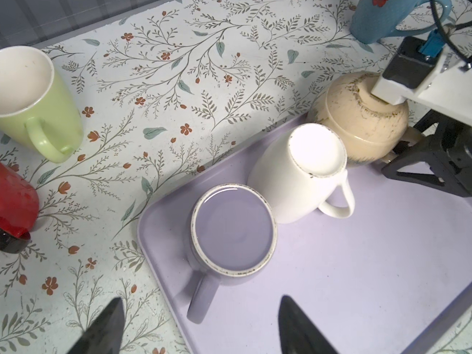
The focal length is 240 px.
Compared with the pale green ceramic mug located at (x=16, y=91), is the white mug located at (x=298, y=173) on the right or the left in the picture?

Right.

Is the purple mug located at (x=233, y=221) sitting within 1 inch of the gripper's centerline? Reply YES or NO.

NO.

Which way — right or left — should the gripper move to back off from the lilac plastic tray located at (x=386, y=273)?

Left.

To drag the lilac plastic tray located at (x=386, y=273) across to the white mug located at (x=298, y=173), does it go up or down in the image?

Up.

which way does the white mug located at (x=298, y=173) move in the image to get to the pale green ceramic mug located at (x=16, y=91), up or down?

Up.

Would going 2 inches forward leave the gripper's fingertips short of the purple mug located at (x=233, y=221)? Reply YES or NO.

YES.

